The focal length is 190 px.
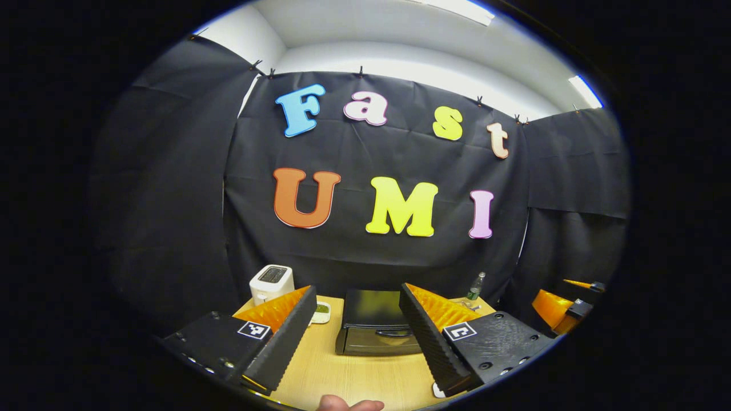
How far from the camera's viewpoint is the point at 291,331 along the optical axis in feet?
0.248

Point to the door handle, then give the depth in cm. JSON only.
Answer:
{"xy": [394, 332], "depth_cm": 32.5}

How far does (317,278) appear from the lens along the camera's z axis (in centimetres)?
76.7

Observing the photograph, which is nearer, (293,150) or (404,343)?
(404,343)

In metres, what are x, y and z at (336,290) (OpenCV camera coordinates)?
(-0.130, 0.433, 0.774)

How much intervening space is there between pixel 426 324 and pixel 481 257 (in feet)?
3.224

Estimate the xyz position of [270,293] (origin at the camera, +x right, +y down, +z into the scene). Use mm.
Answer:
(-290, 298, 461)

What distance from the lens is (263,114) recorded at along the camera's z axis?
676 mm

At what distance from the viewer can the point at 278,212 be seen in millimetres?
742

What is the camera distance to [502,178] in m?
0.802

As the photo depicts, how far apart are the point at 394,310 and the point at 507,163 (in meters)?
1.058

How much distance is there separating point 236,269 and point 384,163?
927 millimetres

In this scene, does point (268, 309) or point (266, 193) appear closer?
point (268, 309)

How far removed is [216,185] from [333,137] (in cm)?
57.7

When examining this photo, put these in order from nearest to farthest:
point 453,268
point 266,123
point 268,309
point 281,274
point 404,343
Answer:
point 268,309 → point 404,343 → point 281,274 → point 266,123 → point 453,268

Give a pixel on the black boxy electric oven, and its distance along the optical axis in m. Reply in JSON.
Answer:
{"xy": [374, 322], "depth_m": 0.356}

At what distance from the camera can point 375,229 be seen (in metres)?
0.808

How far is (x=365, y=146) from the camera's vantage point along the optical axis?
78.1cm

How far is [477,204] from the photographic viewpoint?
81.2 centimetres
